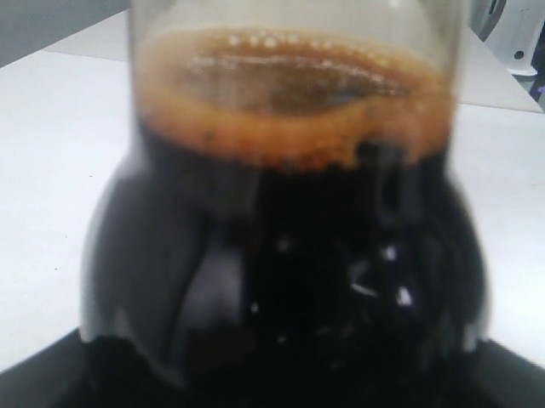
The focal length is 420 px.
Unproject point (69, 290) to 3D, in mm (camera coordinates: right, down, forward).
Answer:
(-125, 65, 262)

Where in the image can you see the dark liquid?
(289,255)

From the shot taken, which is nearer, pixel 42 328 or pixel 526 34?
pixel 42 328

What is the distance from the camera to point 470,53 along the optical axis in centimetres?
71.8

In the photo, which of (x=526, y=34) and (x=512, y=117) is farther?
(x=526, y=34)

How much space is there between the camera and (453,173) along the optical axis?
40.0 centimetres

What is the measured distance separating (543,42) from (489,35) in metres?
0.252

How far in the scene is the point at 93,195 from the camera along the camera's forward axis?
347mm

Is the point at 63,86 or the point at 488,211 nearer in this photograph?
the point at 488,211

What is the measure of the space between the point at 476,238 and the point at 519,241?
0.030m

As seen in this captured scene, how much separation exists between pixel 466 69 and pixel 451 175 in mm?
331

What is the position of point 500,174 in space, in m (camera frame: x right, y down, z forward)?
(0.216, -0.010, 0.398)

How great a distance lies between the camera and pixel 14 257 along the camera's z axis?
0.285 meters

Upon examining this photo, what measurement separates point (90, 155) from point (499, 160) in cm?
39.9

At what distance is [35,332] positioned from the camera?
235 millimetres

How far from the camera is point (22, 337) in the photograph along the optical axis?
23.2 centimetres

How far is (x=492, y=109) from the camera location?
52.6cm

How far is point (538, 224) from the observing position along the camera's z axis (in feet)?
1.101
